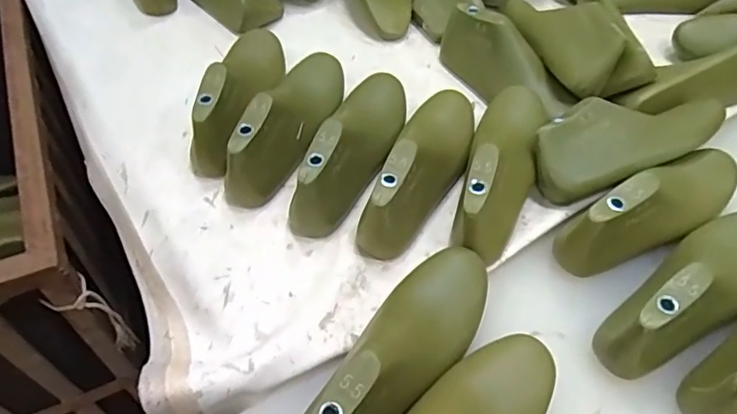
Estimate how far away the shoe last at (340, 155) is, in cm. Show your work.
Opposite edges: (396, 78), (293, 233)
Real size ≈ 19.5 cm
Size in the image = sqrt((396 - 293)^2 + (233 - 78)^2) = 186 px
Focal length ≈ 550 px
Distance = focal length * real size / size in the image = 550 * 19.5 / 186 = 57.7 cm
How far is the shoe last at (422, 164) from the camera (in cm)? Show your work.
Opposite edges: (461, 93), (366, 256)
Real size ≈ 19.2 cm
Size in the image = sqrt((461 - 366)^2 + (256 - 93)^2) = 189 px
Distance = focal length * real size / size in the image = 550 * 19.2 / 189 = 55.9 cm
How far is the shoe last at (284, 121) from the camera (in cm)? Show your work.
Opposite edges: (328, 54), (227, 202)
Real size ≈ 19.3 cm
Size in the image = sqrt((328 - 227)^2 + (202 - 54)^2) = 179 px
Distance = focal length * real size / size in the image = 550 * 19.3 / 179 = 59.3 cm
